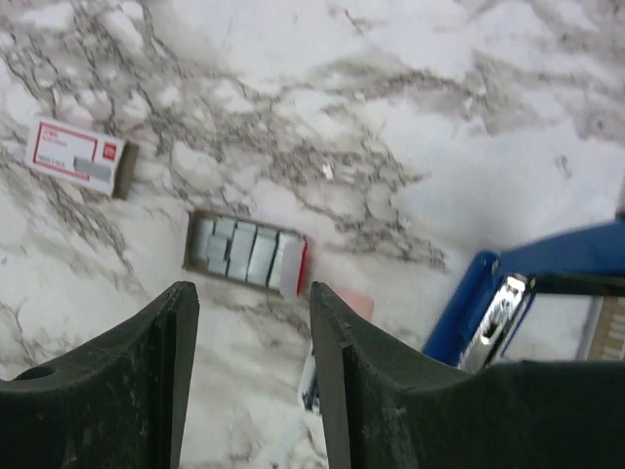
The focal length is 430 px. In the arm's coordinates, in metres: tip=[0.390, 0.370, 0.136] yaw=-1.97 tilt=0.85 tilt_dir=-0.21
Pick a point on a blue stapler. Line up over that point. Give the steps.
Blue stapler: at (610, 259)
Going straight down, the gripper lands at: (296, 260)
Error right in the picture ≈ 0.118 m
Error up in the picture ≈ 0.011 m
Picture right, in the arm's axes = (cos(yaw), sin(yaw)) = (cos(-1.97), sin(-1.97)) = (-0.389, -0.921)
Picture up, in the arm's axes = (-sin(yaw), cos(yaw)) = (0.921, -0.389)
Move = error right × picture right + error up × picture up = 0.118 × (-0.389, -0.921) + 0.011 × (0.921, -0.389) = (-0.036, -0.113) m
New position = tip + move = (0.390, 0.370) + (-0.036, -0.113) = (0.354, 0.257) m
Distance to move = √((-0.036)² + (-0.113)²) = 0.119 m
Lined up to begin with (within 0.02 m)? 0.119 ≥ 0.02, so no
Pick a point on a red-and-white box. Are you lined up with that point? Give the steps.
Red-and-white box: at (76, 153)
Going straight down, the gripper lands at: (296, 260)
Error right in the picture ≈ -0.139 m
Error up in the picture ≈ 0.067 m
Picture right, in the arm's axes = (cos(yaw), sin(yaw)) = (cos(-1.97), sin(-1.97)) = (-0.389, -0.921)
Picture up, in the arm's axes = (-sin(yaw), cos(yaw)) = (0.921, -0.389)
Move = error right × picture right + error up × picture up = -0.139 × (-0.389, -0.921) + 0.067 × (0.921, -0.389) = (0.116, 0.102) m
New position = tip + move = (0.390, 0.370) + (0.116, 0.102) = (0.506, 0.472) m
Distance to move = √(0.116² + 0.102²) = 0.154 m
Lined up (within 0.02 m)? 0.154 ≥ 0.02, so no
